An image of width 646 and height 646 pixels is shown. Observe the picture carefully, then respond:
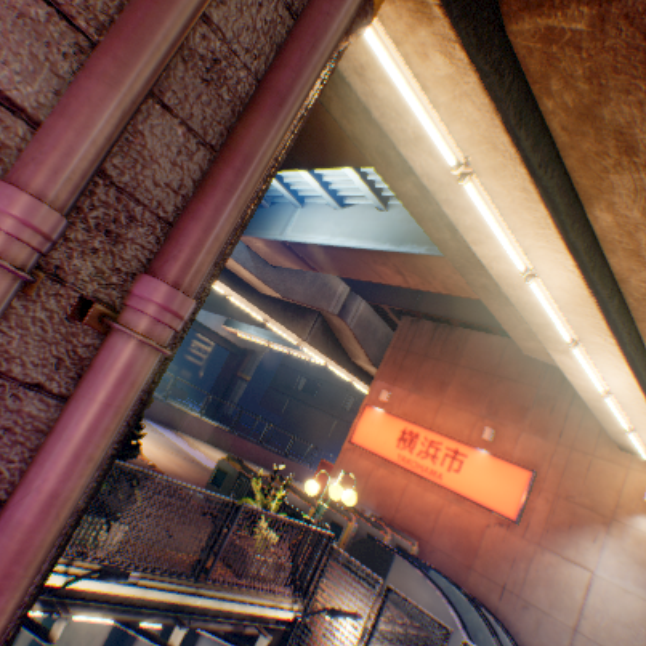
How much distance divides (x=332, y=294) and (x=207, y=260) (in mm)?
20311

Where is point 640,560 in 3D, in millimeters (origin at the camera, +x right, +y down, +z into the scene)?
(8082, 6018, 14150)

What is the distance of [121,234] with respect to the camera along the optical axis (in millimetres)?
1957

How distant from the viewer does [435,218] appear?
901 cm

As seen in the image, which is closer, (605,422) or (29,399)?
(29,399)

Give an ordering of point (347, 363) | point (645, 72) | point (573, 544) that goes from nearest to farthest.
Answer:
1. point (645, 72)
2. point (573, 544)
3. point (347, 363)

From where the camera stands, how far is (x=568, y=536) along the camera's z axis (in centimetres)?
1528

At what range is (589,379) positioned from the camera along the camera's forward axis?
36.6 ft

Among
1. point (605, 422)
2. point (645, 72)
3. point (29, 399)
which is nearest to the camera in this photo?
point (29, 399)

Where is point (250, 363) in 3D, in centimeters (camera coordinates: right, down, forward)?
(-697, 364, 4857)

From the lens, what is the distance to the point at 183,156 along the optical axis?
2077mm

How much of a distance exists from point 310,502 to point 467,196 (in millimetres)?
9426

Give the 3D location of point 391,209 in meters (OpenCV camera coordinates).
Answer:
(1.86, -3.17, 14.07)

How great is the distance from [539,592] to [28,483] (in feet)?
54.4

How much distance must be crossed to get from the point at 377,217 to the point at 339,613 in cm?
957

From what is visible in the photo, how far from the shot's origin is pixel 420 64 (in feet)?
16.3

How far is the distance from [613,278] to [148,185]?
8191 millimetres

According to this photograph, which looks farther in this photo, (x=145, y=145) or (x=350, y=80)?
(x=350, y=80)

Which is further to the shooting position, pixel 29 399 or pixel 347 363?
pixel 347 363

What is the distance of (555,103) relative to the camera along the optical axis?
554cm

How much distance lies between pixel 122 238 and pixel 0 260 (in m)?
0.64

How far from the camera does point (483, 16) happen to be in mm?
4711

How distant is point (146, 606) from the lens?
23.7 feet
